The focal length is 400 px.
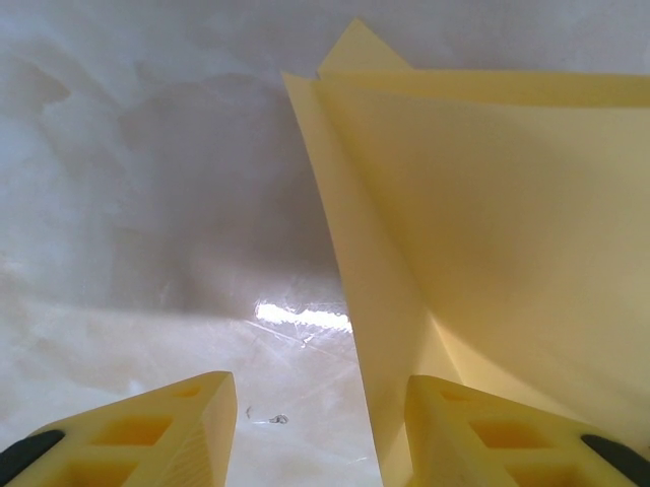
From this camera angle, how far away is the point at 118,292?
10.8 cm

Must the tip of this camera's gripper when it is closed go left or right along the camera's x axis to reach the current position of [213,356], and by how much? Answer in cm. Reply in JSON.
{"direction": "left", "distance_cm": 3.1}

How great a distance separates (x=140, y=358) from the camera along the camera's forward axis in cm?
11.5

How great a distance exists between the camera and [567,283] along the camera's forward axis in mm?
109

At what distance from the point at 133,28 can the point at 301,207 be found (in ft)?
0.178

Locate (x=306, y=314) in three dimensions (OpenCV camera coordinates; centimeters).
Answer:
(-0.3, 1.9, 11.2)

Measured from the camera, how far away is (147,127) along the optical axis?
0.306 feet

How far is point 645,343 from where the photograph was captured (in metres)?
0.118

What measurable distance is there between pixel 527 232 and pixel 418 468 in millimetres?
64

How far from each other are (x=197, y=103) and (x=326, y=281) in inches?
2.16

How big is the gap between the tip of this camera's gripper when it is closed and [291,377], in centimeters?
2.8

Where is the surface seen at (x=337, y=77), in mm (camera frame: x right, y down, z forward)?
(4, -39, 91)

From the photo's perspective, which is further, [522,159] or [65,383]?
[65,383]

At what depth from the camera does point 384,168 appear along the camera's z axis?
0.319 feet

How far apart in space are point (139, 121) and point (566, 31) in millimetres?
100

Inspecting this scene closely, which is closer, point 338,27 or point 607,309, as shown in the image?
point 338,27

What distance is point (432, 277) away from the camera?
109 mm

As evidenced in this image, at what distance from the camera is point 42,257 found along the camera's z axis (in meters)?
0.103

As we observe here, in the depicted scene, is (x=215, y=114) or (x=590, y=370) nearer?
(x=215, y=114)

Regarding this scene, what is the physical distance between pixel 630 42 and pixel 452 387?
0.290ft

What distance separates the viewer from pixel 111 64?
0.289 ft

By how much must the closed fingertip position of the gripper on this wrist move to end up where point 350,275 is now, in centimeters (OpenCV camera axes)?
(0.8, -2.7, 1.2)

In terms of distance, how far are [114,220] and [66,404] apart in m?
0.063

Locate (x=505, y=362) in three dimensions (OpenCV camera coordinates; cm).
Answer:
(5.6, 3.5, 11.9)

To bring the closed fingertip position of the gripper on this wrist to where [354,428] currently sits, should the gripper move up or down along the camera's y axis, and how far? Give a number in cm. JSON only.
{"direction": "down", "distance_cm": 2.4}
